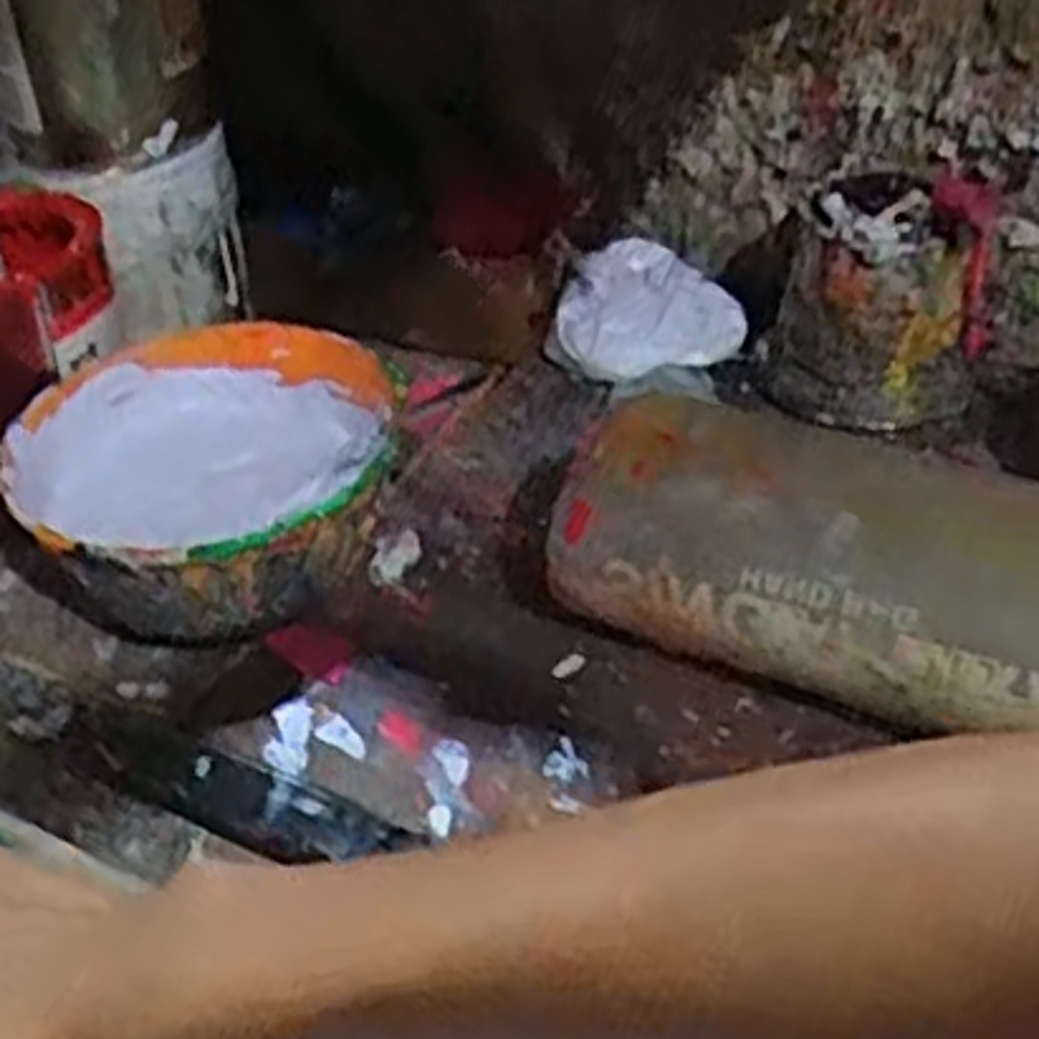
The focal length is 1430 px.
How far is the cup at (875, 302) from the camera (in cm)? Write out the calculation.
Endpoints: (875, 172), (875, 435)
Physical span ≈ 13.0 cm
Apparent span = 435 - 172 = 263 px
Distance from the camera = focal length × physical span / apparent span = 1430 × 13.0 / 263 = 70.7 cm
